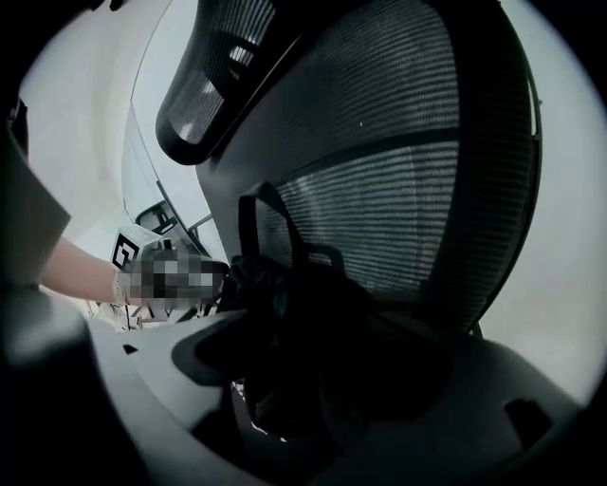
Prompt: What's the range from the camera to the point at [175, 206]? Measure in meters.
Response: 0.573 meters

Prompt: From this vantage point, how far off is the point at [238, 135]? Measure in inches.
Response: 6.3 inches

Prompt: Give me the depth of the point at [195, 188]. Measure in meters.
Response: 0.420 meters

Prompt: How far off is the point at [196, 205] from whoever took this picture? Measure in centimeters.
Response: 48.0 centimeters

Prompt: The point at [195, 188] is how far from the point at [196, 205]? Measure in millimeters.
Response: 86 millimeters

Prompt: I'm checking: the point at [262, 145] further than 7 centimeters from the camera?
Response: yes

